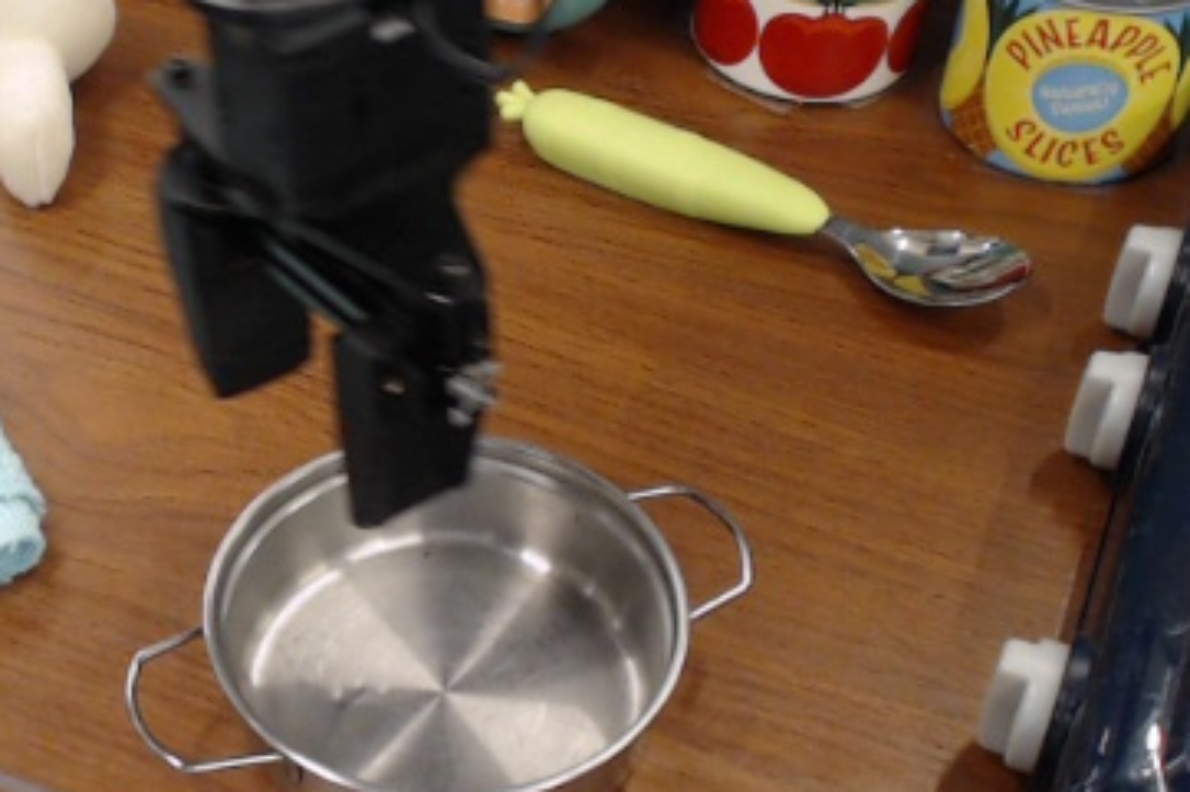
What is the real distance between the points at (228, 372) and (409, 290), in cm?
8.0
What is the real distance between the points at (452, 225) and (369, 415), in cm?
3.8
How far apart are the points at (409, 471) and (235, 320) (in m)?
0.06
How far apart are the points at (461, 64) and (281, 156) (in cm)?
3.9
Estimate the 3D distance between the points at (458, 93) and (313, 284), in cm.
4.6
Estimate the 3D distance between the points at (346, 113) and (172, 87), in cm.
5.9
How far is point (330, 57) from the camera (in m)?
0.35
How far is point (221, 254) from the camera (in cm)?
41.0
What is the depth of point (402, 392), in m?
0.36
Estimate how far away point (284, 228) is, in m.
0.39
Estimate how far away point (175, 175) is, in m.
0.40
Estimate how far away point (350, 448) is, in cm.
37.9
